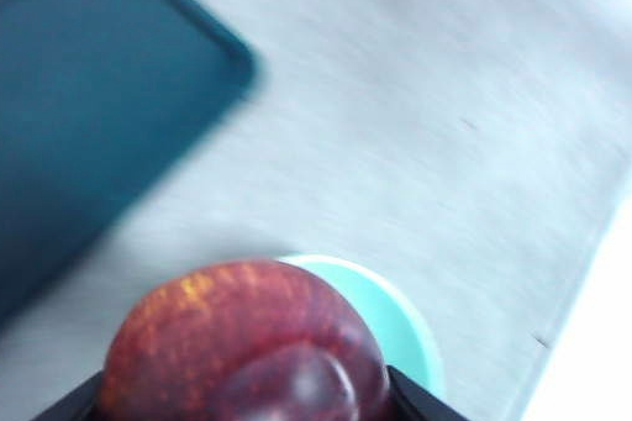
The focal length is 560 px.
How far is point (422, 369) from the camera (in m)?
0.286
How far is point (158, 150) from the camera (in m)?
0.335
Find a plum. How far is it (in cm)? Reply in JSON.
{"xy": [246, 404], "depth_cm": 9.1}
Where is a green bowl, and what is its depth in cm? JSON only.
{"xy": [405, 324], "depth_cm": 29.0}
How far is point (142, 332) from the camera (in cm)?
10.1
